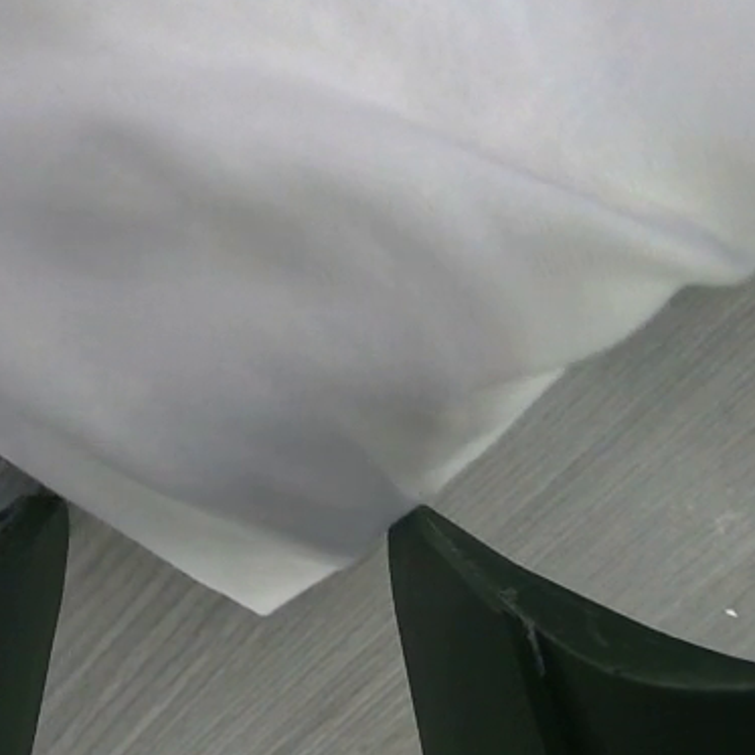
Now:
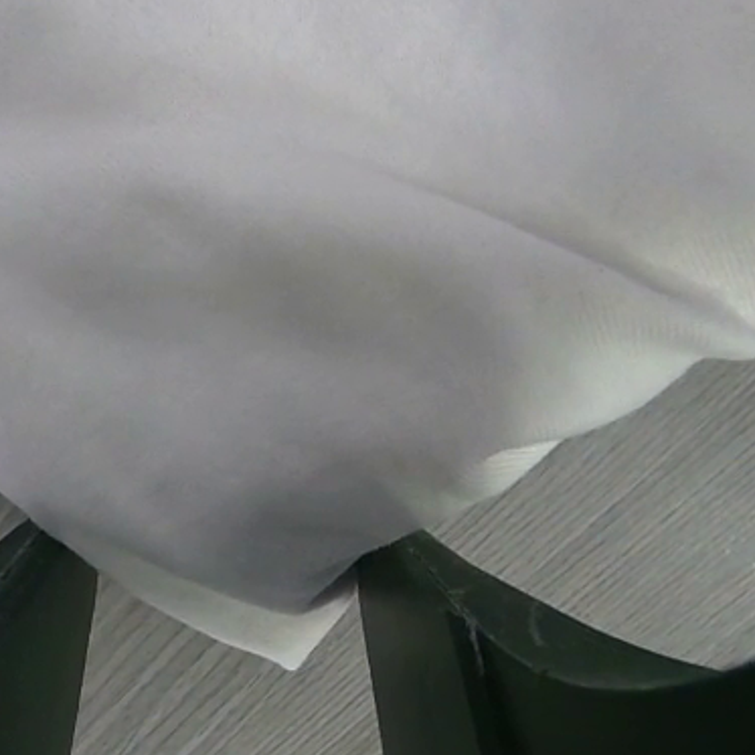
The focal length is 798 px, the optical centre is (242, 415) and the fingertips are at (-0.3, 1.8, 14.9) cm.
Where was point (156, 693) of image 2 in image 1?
[115, 660]
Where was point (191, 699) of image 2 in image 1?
[151, 666]
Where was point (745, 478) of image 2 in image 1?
[707, 432]
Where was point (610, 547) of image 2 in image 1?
[572, 504]
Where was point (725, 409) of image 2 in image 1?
[685, 361]
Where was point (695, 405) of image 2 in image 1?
[655, 357]
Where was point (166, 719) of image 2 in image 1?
[127, 687]
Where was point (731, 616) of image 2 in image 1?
[696, 573]
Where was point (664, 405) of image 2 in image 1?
[628, 354]
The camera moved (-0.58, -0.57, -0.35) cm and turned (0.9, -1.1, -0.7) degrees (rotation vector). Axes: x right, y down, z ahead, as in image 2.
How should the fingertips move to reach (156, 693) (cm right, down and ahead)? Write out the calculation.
In image 1: (115, 660)
Lens distortion: small
With the camera's turn undone = (115, 660) rotated by (-0.9, 1.1, 0.7) degrees = (127, 672)
Shift in x = 127 - 156 = -29 px
Pixels from centre = 127 - 242 = -115 px
Depth = (focal length × move right - pixels from centre × move ahead) / shift = (798 × (-0.58) - (-115) × (-0.35)) / (-29) = (-462.84 - 40.25) / (-29) = -503.09 / (-29) = 17.3 cm
Right of the camera = (x - centre x) × depth / focal length = (156 - 242) × 17.3 / 798 = -1.9 cm
Down from the camera = (y - centre y) × depth / focal length = (693 - 415) × 17.3 / 798 = 6.0 cm
From the fingertips = (right, down, depth) - fingertips = (-1.9, 6.0, 17.3) - (-0.3, 1.8, 14.9) = (-1.6, 4.2, 2.4) cm
Between the fingers? no
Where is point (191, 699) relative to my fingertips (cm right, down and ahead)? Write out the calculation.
In image 1: (151, 666)
Lens distortion: small
With the camera's turn undone = (151, 666) rotated by (-0.9, 1.1, 0.7) degrees = (163, 678)
Shift in x = 163 - 191 = -28 px
Pixels from centre = 163 - 242 = -79 px
Depth = (focal length × move right - pixels from centre × move ahead) / shift = (798 × (-0.58) - (-79) × (-0.35)) / (-28) = (-462.84 - 27.65) / (-28) = -490.49 / (-28) = 17.5 cm
Right of the camera = (x - centre x) × depth / focal length = (191 - 242) × 17.5 / 798 = -1.1 cm
Down from the camera = (y - centre y) × depth / focal length = (699 - 415) × 17.5 / 798 = 6.2 cm
From the fingertips = (right, down, depth) - fingertips = (-1.1, 6.2, 17.5) - (-0.3, 1.8, 14.9) = (-0.8, 4.4, 2.6) cm
Between the fingers? no
